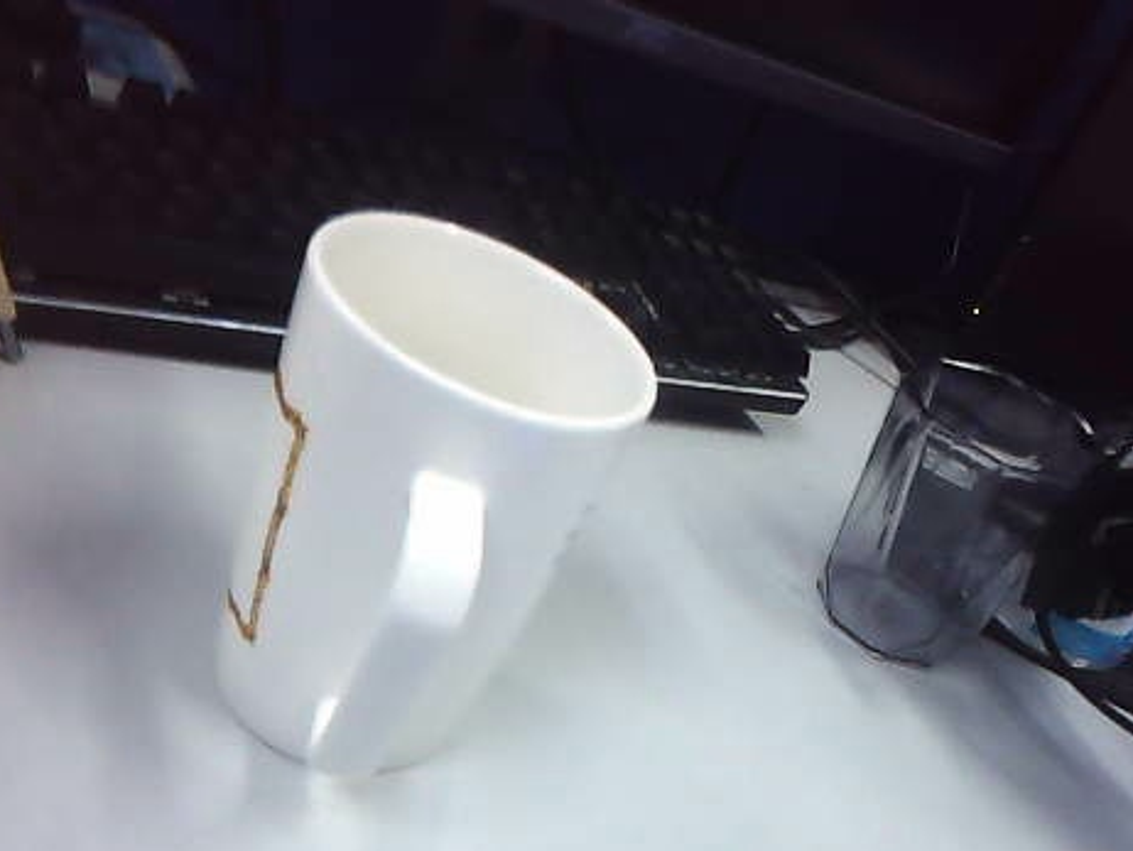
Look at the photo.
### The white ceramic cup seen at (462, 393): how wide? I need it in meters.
0.074

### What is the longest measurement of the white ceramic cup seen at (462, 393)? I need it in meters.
0.138

